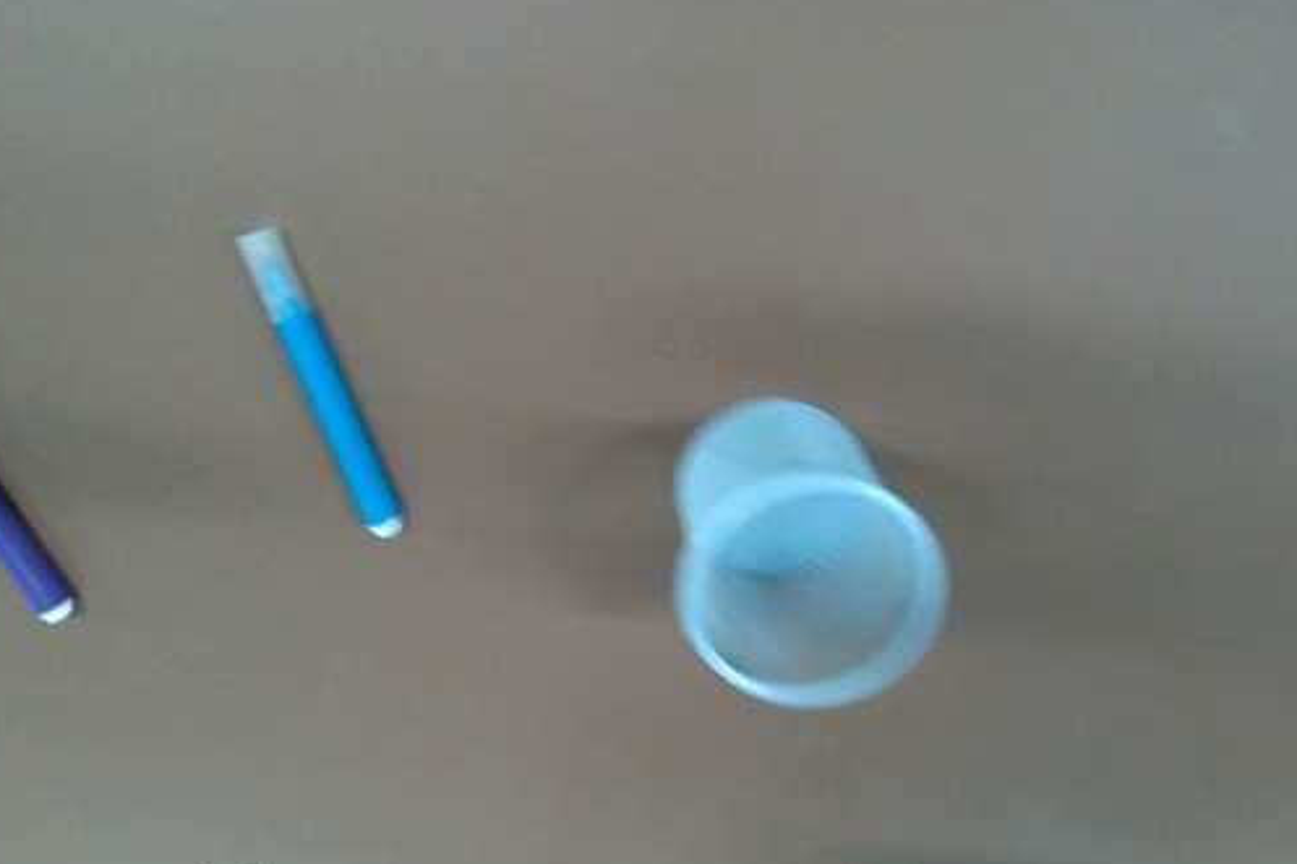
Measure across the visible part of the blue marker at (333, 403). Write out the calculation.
Actual span ≈ 13.3 cm
Opposite edges: (255, 231), (393, 535)
Span in pixels = √((393 - 255)² + (535 - 231)²) = 334 px
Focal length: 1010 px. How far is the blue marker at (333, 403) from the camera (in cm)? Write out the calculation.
Depth = focal length × actual span / span in pixels = 1010 × 13.3 / 334 = 40.2 cm
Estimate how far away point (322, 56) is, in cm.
36.5
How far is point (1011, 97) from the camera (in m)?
0.371
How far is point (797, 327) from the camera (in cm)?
40.6
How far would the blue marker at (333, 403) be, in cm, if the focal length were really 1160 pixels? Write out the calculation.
Depth = focal length × actual span / span in pixels = 1160 × 13.3 / 334 = 46.2 cm
